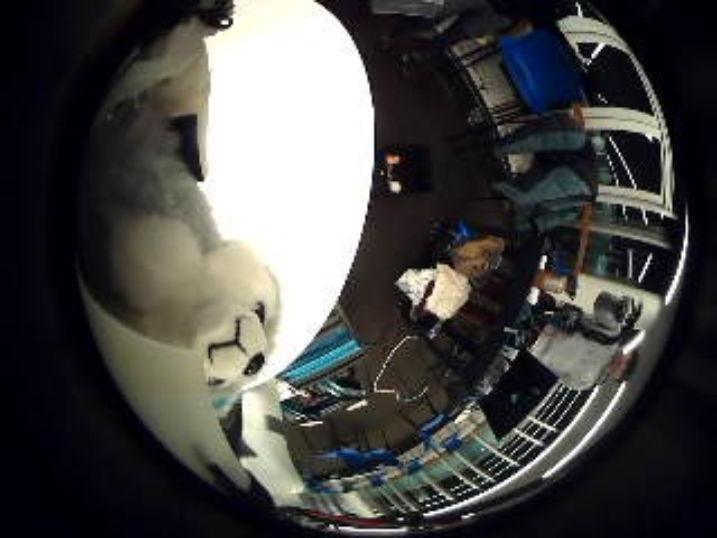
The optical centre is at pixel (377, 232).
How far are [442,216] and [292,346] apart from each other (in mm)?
1340

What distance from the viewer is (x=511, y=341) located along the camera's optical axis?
0.53 metres

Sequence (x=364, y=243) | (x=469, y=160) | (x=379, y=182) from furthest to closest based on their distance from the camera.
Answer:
(x=469, y=160) > (x=364, y=243) > (x=379, y=182)

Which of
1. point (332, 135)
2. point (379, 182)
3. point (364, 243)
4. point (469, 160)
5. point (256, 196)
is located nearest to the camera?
point (256, 196)

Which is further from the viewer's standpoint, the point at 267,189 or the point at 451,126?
the point at 451,126

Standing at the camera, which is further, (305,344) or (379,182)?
(379,182)

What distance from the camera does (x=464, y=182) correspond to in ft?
4.70

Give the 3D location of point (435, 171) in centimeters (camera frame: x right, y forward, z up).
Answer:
(45.3, 127.0, 45.8)

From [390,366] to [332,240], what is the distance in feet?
5.96

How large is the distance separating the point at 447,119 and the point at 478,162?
55.7 cm

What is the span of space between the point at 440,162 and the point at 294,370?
150.9cm

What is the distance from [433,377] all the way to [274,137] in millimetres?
2915

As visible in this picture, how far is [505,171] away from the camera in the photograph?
1665 millimetres

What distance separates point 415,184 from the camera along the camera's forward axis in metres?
0.95

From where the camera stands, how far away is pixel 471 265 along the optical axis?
2.893 feet

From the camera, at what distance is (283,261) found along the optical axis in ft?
0.75

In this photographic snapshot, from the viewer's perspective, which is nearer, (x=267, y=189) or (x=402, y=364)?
(x=267, y=189)

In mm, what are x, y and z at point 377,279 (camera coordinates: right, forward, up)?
(-14, 1171, -363)

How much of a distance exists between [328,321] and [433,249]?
41.45 inches

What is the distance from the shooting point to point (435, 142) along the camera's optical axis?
4.088 ft

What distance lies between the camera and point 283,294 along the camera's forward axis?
23.5 cm

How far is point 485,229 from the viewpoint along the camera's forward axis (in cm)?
90.3

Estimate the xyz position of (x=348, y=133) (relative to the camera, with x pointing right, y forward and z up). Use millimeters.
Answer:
(-49, 241, 151)
